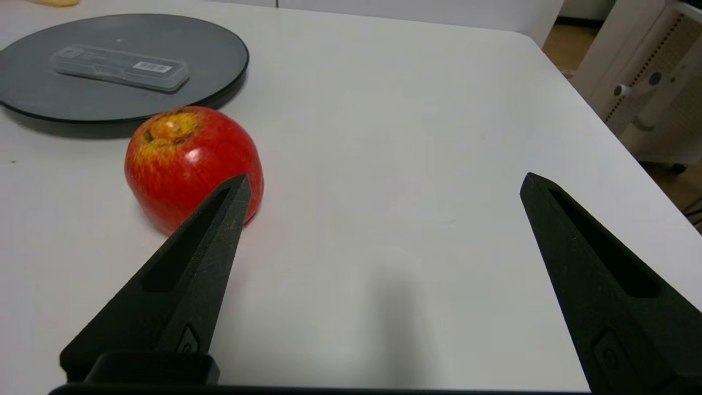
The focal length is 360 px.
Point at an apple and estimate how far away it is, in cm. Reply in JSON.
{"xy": [191, 148], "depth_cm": 20.0}
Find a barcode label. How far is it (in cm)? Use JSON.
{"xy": [147, 66], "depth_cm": 34.9}
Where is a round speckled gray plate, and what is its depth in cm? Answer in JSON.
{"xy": [47, 95], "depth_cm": 31.6}
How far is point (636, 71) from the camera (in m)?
1.519
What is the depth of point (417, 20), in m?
0.583
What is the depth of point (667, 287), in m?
0.078
